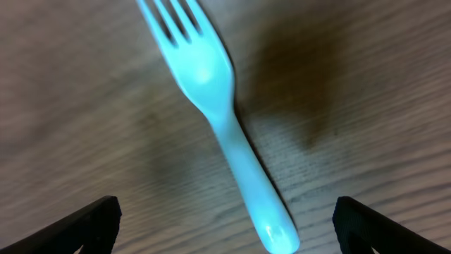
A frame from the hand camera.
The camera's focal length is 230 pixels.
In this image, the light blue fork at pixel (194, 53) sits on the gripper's left.
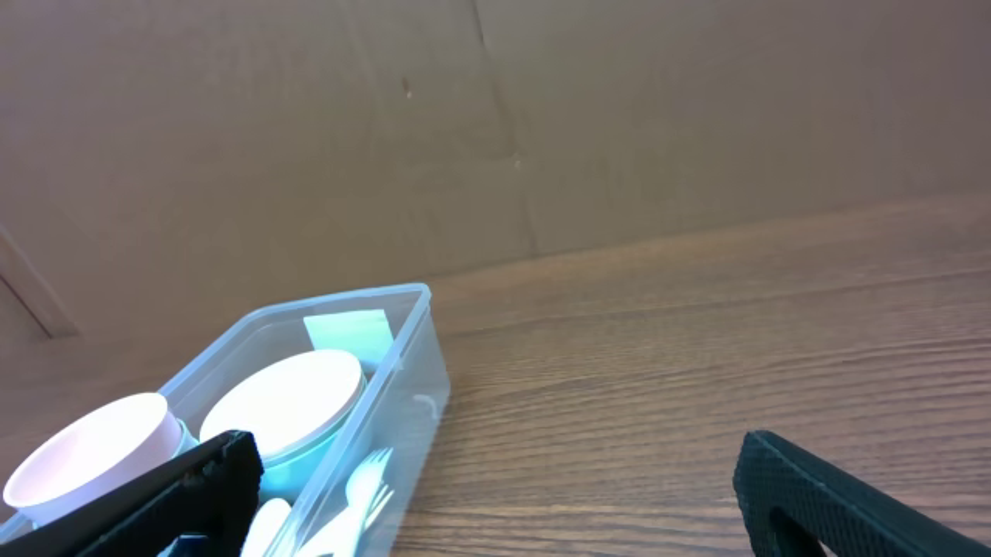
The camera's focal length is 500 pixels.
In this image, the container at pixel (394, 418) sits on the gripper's left.
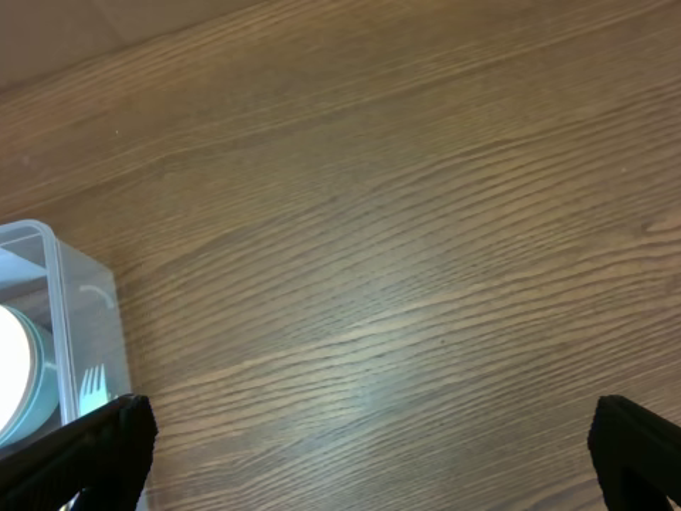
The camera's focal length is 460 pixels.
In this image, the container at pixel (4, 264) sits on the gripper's left.
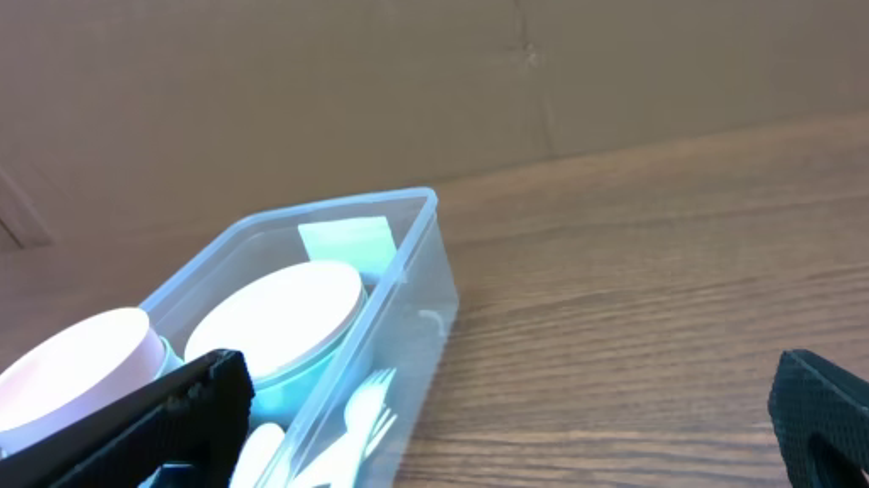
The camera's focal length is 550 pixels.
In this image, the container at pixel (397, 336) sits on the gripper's left.
